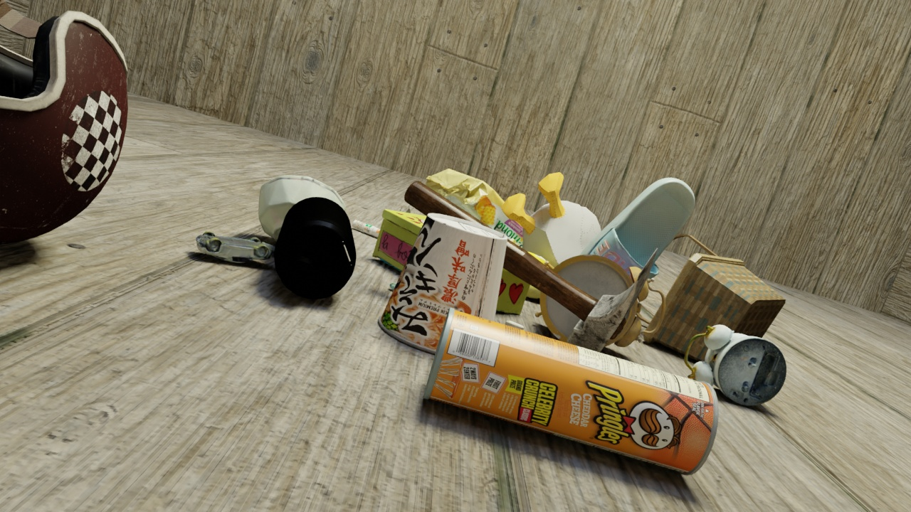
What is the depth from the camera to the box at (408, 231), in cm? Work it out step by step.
Edge pixels: (378, 229), (527, 292)
True span parallel to the image plane ≈ 22.8 cm
Span in pixels = √((527 - 378)² + (292 - 229)²) = 162 px
Focal length ≈ 650 px
Distance from the camera = focal length × true span / span in pixels = 650 × 22.8 / 162 = 91.5 cm
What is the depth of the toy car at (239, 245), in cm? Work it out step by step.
Edge pixels: (196, 243), (273, 253)
True span parallel to the image plane ≈ 8.8 cm
Span in pixels = √((273 - 196)² + (253 - 243)²) = 78 px
Distance from the camera = focal length × true span / span in pixels = 650 × 8.8 / 78 = 73.3 cm
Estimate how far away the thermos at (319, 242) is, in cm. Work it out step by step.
Edge pixels: (314, 197), (314, 299)
True span parallel to the image plane ≈ 11.5 cm
Span in pixels = 299 - 197 = 102 px
Distance from the camera = focal length × true span / span in pixels = 650 × 11.5 / 102 = 73.3 cm
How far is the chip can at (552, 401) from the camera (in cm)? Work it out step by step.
Edge pixels: (435, 351), (715, 434)
True span parallel to the image plane ≈ 23.2 cm
Span in pixels = √((715 - 435)² + (434 - 351)²) = 292 px
Distance from the camera = focal length × true span / span in pixels = 650 × 23.2 / 292 = 51.6 cm
